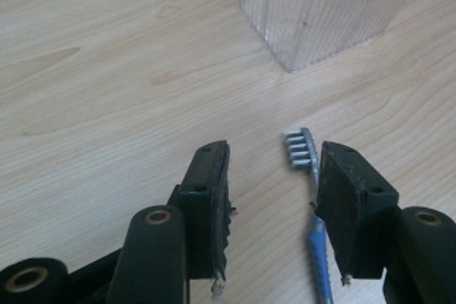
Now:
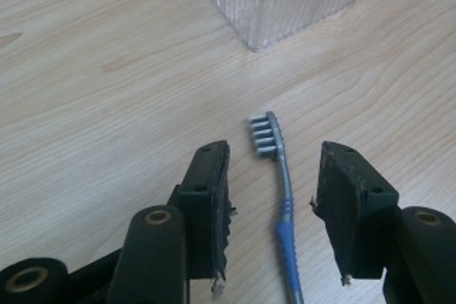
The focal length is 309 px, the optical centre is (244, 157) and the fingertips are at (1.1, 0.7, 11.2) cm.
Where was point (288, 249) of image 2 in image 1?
[320, 257]
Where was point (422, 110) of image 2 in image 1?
[448, 133]
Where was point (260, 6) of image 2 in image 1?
[301, 31]
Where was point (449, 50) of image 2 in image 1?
out of view
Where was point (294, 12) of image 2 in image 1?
[329, 38]
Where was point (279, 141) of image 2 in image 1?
[313, 155]
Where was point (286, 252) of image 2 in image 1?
[318, 260]
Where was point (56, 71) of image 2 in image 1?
[109, 82]
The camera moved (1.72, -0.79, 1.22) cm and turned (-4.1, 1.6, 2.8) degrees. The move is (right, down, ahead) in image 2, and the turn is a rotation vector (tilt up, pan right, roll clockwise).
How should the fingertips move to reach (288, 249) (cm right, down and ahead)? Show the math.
Same point in image 1: (320, 257)
Lens distortion: small
With the camera's turn undone = (320, 257) rotated by (4.1, -1.6, -2.8) degrees = (314, 229)
Parallax in x = 314 - 288 = 26 px
Pixels from centre = 314 - 244 = 70 px
Depth = (focal length * move right - pixels from centre * move ahead) / parallax = (309 * 1.72 - 70 * 1.22) / 26 = (531.48 - 85.4) / 26 = 446.08 / 26 = 17.2 cm
Right of the camera = (x - centre x) * depth / focal length = (288 - 244) * 17.2 / 309 = 2.4 cm
Down from the camera = (y - centre y) * depth / focal length = (249 - 157) * 17.2 / 309 = 5.1 cm
From the fingertips = (right, down, depth) - fingertips = (2.4, 5.1, 17.2) - (1.1, 0.7, 11.2) = (1.3, 4.4, 6.0) cm
Between the fingers? no
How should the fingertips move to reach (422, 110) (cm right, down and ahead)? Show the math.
Same point in image 1: (448, 133)
Lens distortion: small
With the camera's turn undone = (448, 133) rotated by (4.1, -1.6, -2.8) degrees = (436, 102)
Parallax in x = 436 - 422 = 14 px
Pixels from centre = 436 - 244 = 192 px
Depth = (focal length * move right - pixels from centre * move ahead) / parallax = (309 * 1.72 - 192 * 1.22) / 14 = (531.48 - 234.24) / 14 = 297.24 / 14 = 21.2 cm
Right of the camera ~ 12.4 cm
Down from the camera ~ -3.3 cm
From the fingertips = (right, down, depth) - fingertips = (12.4, -3.3, 21.2) - (1.1, 0.7, 11.2) = (11.3, -4.0, 10.0) cm
Between the fingers? no
